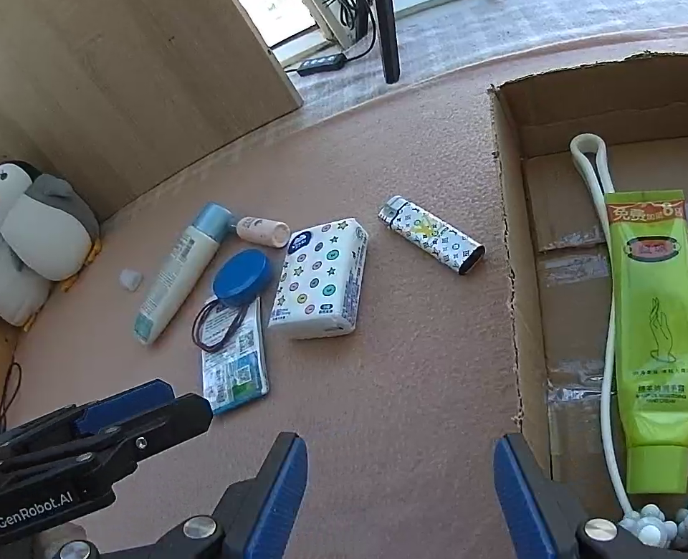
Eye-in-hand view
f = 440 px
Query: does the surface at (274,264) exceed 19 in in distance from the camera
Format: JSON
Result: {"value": false}
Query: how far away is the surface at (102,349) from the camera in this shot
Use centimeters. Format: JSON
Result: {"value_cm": 44.5}
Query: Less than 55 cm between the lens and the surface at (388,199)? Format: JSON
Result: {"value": true}
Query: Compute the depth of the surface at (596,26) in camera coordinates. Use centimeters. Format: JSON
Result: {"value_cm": 32.6}
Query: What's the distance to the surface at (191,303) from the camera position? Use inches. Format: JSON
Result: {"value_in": 15.2}
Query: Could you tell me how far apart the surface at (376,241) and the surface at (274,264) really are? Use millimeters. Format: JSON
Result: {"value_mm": 90}
